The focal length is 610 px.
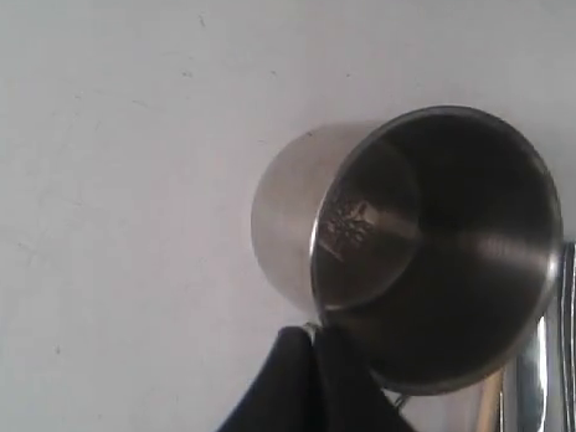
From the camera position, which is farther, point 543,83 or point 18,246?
point 543,83

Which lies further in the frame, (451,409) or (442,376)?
(451,409)

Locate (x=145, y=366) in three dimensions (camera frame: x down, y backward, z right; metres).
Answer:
(0.056, -0.231, -0.053)

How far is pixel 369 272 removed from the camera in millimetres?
248

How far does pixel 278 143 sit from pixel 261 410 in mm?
169

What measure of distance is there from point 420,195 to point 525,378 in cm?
11.2

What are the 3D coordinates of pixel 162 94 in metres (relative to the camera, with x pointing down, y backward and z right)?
(-0.045, -0.227, -0.047)

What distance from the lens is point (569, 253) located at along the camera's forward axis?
0.970 feet

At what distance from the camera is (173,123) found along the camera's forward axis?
229mm

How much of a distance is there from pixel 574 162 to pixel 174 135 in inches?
7.67

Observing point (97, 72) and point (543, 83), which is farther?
point (543, 83)

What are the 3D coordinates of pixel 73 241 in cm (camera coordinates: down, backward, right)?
(0.9, -22.0, -7.6)

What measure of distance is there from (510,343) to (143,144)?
0.473 feet

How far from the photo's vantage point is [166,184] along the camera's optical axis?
230mm

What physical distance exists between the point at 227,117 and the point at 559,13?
0.560 feet

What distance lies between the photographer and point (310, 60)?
0.811 feet

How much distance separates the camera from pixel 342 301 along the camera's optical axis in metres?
0.24

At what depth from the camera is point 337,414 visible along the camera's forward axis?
0.09 meters

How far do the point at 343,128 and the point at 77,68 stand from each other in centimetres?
10.5

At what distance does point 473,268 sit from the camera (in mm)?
222

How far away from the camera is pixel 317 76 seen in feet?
0.81
